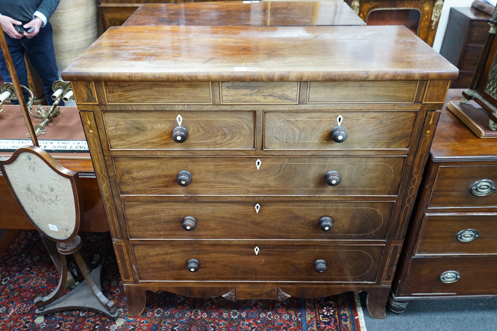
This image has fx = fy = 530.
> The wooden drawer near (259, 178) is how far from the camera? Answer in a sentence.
Along the camera's viewing axis, the wooden drawer near (259, 178) is 172 centimetres out.
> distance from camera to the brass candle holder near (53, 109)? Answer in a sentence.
From the viewpoint of this photo, the brass candle holder near (53, 109) is 212 centimetres away.
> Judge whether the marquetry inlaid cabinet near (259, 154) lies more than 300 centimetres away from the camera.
no
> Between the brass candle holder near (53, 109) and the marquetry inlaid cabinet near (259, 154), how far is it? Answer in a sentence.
Between the marquetry inlaid cabinet near (259, 154) and the brass candle holder near (53, 109), the distance is 96 centimetres.
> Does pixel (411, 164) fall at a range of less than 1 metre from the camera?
no
